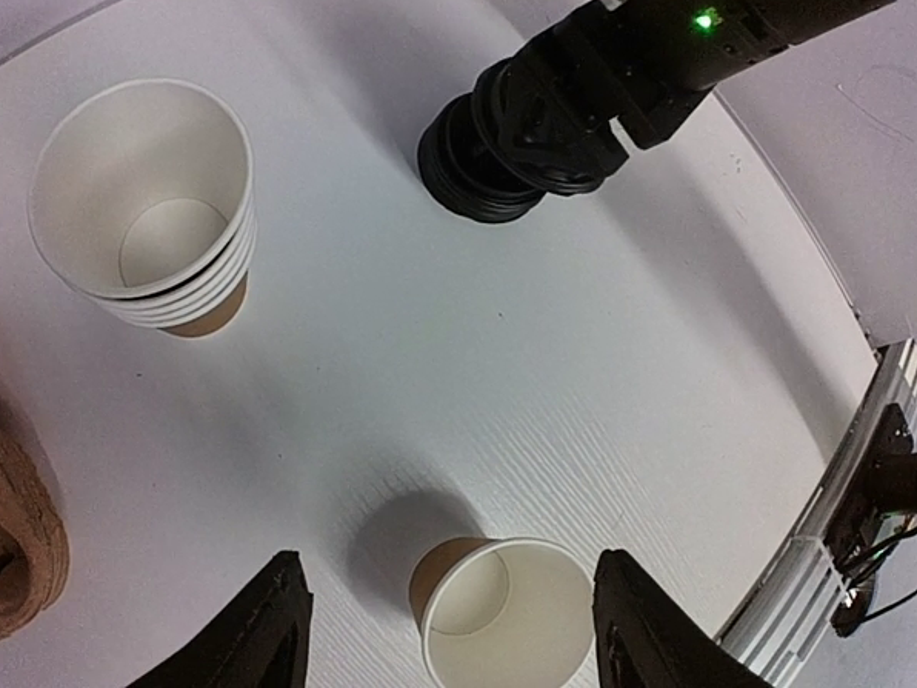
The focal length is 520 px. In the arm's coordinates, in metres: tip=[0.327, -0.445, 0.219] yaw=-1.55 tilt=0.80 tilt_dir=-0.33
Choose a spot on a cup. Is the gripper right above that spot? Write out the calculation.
Cup: at (503, 617)
Spot straight below the gripper: (337, 503)
Error right in the picture ≈ 0.099 m
Error up in the picture ≈ -0.075 m
Picture right, in the arm's axes = (cos(yaw), sin(yaw)) = (cos(-1.55), sin(-1.55)) = (0.021, -1.000)
Picture up, in the arm's axes = (-sin(yaw), cos(yaw)) = (1.000, 0.021)
Move = error right × picture right + error up × picture up = 0.099 × (0.021, -1.000) + (-0.075) × (1.000, 0.021) = (-0.073, -0.101) m
Goal = tip + move = (0.327, -0.445) + (-0.073, -0.101) = (0.254, -0.546) m
Length of the move = √((-0.073)² + (-0.101)²) = 0.125 m
Lined up (within 0.02 m)? 0.125 ≥ 0.02, so no
